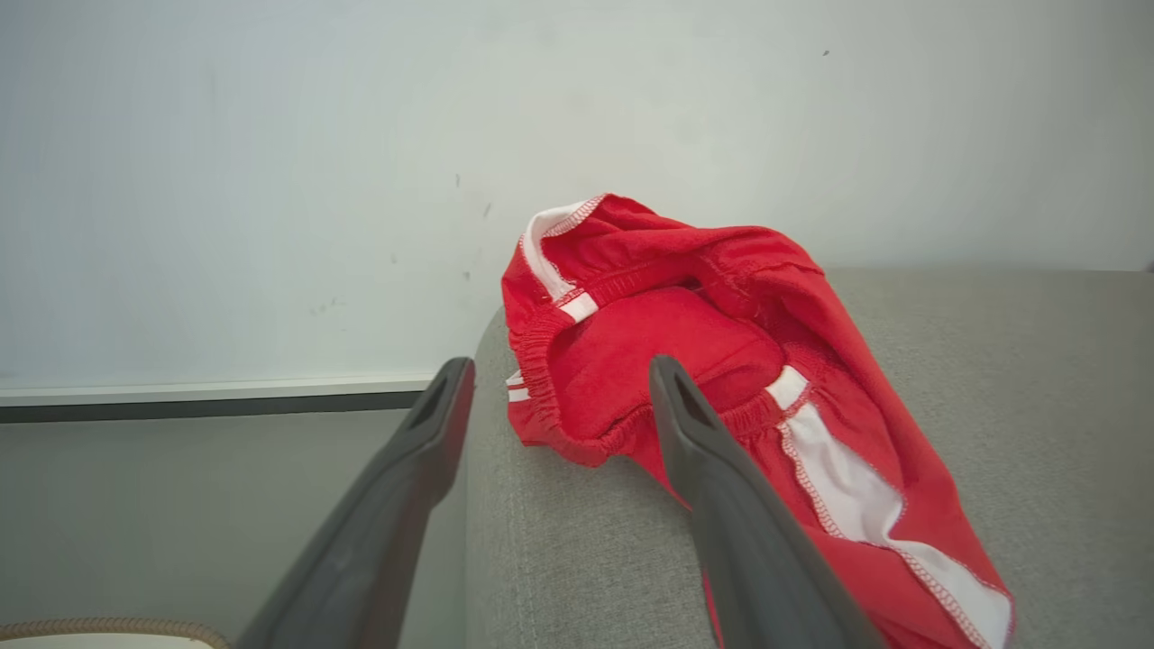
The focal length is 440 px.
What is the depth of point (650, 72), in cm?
46.7
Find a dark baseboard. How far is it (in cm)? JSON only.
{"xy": [382, 399], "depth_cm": 70.5}
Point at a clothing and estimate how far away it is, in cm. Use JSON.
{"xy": [631, 287], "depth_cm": 25.6}
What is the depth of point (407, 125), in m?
0.471
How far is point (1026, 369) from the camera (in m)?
0.362
